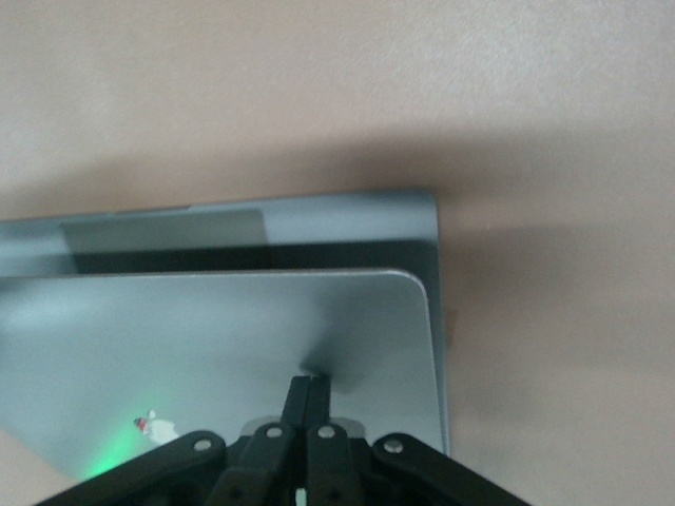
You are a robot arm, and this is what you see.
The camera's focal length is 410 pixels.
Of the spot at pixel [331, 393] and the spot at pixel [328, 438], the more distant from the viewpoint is the spot at pixel [331, 393].
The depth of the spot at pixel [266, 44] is 18cm.
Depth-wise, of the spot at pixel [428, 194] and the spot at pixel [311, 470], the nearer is the spot at pixel [311, 470].
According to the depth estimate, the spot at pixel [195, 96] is 20cm from the camera.
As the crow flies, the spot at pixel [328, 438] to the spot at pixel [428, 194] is 11cm.
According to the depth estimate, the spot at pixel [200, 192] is 21cm from the camera.
